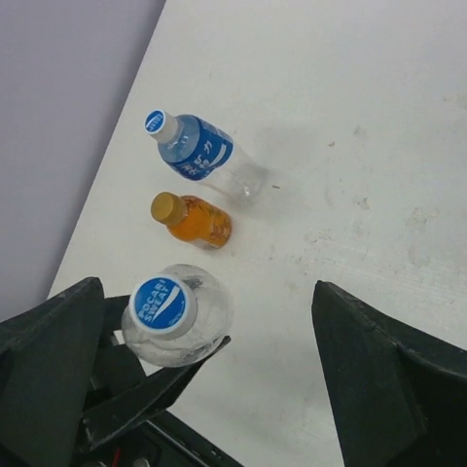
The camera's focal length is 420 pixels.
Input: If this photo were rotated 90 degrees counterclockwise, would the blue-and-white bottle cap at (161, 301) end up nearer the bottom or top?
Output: Bottom
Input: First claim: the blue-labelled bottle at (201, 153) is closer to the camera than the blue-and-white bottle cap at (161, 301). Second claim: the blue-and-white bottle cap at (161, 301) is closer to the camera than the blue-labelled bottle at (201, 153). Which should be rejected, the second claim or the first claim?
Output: The first claim
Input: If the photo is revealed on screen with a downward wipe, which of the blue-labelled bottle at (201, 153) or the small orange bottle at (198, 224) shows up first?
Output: The blue-labelled bottle
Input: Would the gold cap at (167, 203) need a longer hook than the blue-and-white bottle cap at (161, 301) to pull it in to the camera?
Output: Yes
